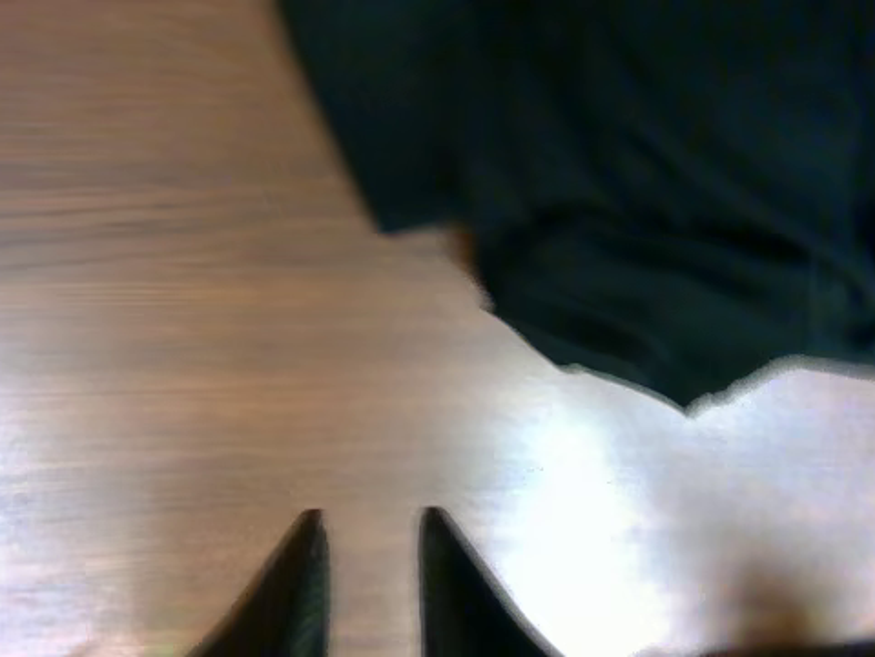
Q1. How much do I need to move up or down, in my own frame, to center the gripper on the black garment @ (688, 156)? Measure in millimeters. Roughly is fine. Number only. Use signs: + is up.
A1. 30

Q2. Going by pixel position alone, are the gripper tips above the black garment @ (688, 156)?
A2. no

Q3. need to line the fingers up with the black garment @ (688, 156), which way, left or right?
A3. right

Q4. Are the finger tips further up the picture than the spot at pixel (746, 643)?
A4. yes

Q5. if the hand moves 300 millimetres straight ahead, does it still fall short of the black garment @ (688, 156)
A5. no

